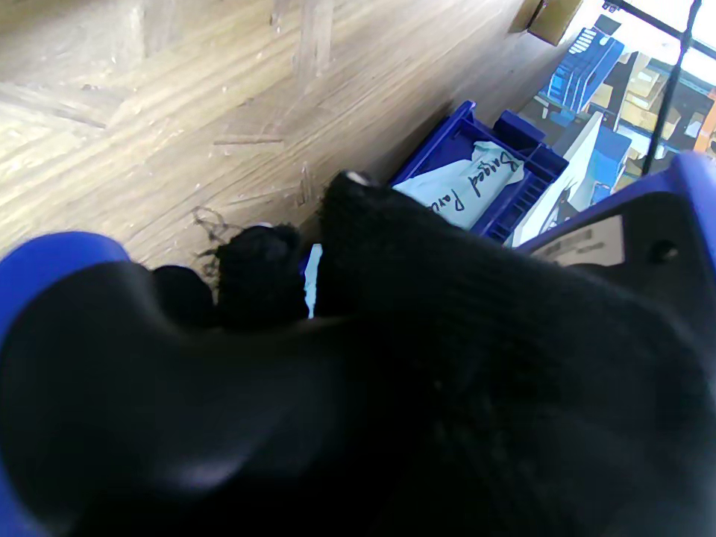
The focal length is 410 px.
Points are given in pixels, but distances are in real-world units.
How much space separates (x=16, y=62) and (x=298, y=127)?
0.156 metres

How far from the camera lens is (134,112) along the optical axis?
15.0 centimetres

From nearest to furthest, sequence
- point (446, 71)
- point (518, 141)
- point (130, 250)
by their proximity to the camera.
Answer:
point (130, 250), point (446, 71), point (518, 141)

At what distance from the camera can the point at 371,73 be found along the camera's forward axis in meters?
0.284

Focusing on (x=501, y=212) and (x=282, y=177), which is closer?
(x=282, y=177)

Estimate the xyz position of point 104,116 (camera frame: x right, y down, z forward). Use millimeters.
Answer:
(-92, -55, 140)

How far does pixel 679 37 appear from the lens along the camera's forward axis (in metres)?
1.132

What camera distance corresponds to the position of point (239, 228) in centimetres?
26.6

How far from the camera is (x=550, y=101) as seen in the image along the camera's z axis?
106.6 centimetres

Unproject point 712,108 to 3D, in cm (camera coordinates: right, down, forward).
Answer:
(89.1, -40.4, 107.2)

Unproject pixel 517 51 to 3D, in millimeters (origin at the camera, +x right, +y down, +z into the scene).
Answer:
(226, -308, 590)

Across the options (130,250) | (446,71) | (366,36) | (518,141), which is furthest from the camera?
(518,141)

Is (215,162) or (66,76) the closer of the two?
(66,76)

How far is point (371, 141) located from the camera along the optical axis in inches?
13.98

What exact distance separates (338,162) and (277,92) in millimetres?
118

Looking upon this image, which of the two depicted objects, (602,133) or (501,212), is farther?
(602,133)

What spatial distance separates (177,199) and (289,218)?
0.124 meters

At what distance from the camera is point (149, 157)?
0.554 ft

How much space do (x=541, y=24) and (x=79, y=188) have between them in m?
0.596

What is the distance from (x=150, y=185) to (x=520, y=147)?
41.5 cm

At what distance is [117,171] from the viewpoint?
159 millimetres

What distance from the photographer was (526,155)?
465 mm

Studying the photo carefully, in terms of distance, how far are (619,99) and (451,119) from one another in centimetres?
87.4
